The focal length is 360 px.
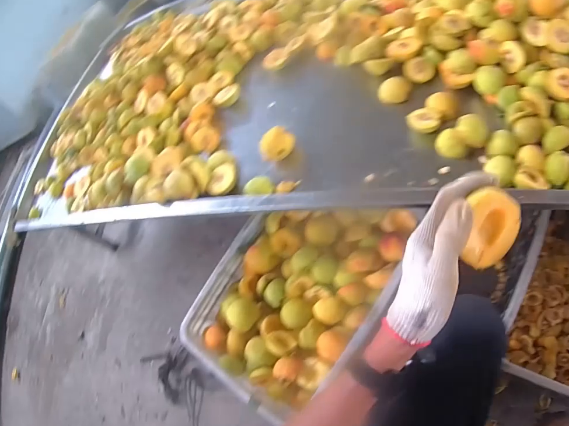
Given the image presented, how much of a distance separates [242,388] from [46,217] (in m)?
0.895

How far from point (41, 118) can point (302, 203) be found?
9.029 ft

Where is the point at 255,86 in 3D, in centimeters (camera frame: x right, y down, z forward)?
(-8.3, -32.5, 87.9)

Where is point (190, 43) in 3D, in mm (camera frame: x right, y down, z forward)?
(-293, -500, 950)

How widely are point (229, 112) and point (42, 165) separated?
95.0cm

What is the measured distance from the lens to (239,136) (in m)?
0.831

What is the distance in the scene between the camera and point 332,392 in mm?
322

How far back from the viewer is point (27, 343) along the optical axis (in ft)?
4.952

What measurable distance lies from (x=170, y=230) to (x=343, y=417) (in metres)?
1.106

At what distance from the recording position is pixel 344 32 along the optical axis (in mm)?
817

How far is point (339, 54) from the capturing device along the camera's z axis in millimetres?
805

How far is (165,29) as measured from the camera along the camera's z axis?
1198mm

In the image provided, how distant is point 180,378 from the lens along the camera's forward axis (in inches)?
41.21

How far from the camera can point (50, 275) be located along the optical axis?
159.9 cm

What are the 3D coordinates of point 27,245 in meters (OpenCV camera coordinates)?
(-1.655, 0.139, 1.845)

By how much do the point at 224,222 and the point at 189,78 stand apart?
0.503 m

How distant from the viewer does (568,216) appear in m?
0.808
